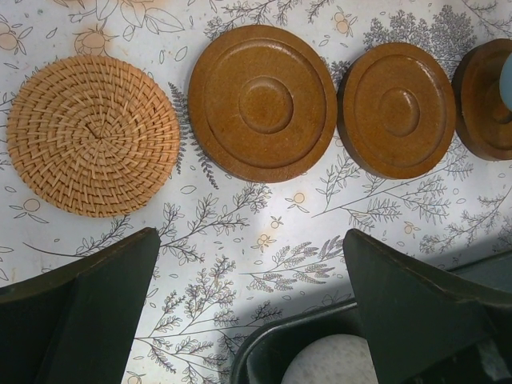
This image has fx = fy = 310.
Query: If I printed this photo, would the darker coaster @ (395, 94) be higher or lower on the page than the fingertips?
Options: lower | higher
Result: higher
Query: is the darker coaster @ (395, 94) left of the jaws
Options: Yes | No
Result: No
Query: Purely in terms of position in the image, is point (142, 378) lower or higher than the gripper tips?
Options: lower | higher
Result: lower
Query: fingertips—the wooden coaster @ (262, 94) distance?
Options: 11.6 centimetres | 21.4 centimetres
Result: 11.6 centimetres
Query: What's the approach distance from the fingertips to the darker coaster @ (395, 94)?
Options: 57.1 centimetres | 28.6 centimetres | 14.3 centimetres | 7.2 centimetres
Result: 14.3 centimetres
